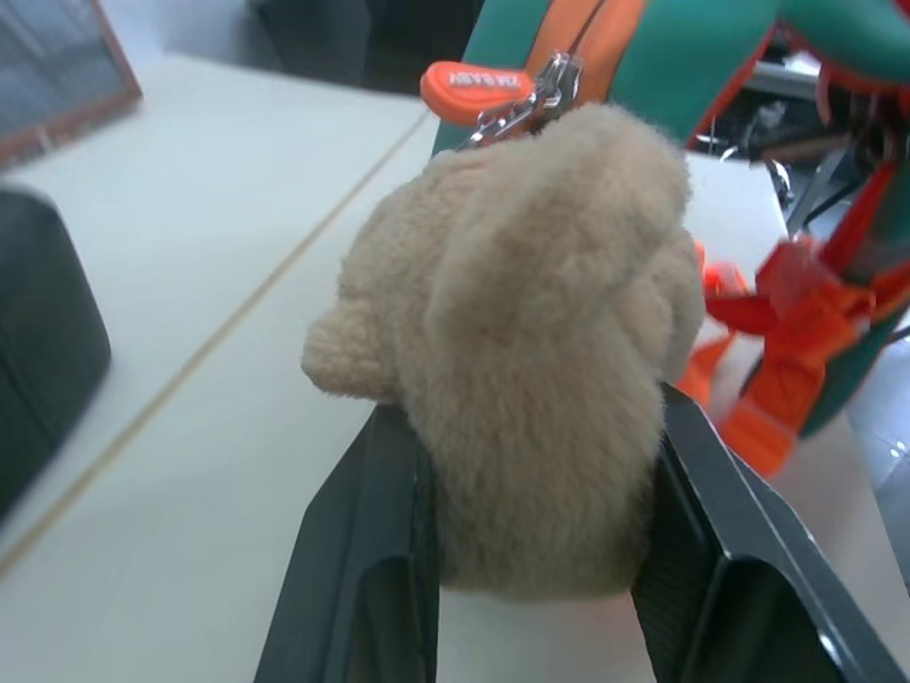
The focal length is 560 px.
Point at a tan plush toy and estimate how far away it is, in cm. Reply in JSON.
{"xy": [535, 343], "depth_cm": 6.2}
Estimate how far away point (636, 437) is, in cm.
6.7
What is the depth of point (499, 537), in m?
0.069
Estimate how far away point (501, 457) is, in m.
0.066
